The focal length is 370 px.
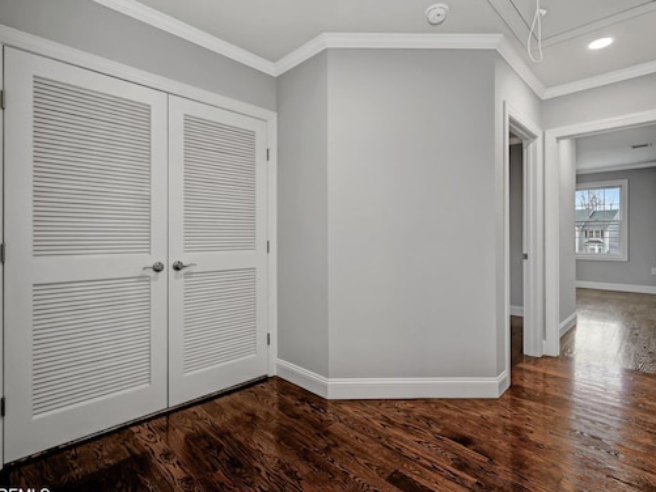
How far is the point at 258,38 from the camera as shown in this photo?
2.56 metres

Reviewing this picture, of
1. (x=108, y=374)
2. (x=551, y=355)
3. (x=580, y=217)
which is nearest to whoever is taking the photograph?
(x=108, y=374)

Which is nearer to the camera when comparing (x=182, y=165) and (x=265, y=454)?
(x=265, y=454)

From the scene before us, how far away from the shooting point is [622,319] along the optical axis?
4707mm

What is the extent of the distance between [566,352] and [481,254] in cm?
184

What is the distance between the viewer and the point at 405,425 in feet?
7.11

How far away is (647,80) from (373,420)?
131 inches

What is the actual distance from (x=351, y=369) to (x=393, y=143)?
5.21 feet

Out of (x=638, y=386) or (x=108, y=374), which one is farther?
(x=638, y=386)

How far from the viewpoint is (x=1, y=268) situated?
181 centimetres

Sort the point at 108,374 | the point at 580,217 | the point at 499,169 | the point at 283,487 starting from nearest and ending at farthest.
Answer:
the point at 283,487, the point at 108,374, the point at 499,169, the point at 580,217

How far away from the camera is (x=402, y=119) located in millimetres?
2518

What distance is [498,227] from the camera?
8.29ft

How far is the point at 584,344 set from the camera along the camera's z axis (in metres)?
3.72

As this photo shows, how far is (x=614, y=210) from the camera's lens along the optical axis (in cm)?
730

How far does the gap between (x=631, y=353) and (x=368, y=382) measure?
268 centimetres

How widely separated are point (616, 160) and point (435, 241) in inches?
246

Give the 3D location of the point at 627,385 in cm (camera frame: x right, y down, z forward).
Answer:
(223, 103, 270)

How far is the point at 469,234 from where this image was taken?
251cm

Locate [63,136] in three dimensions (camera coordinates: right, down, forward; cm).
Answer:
(-139, -58, 199)

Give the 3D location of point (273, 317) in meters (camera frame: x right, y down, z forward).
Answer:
(-0.43, 0.57, 2.98)

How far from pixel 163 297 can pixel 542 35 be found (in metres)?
3.08
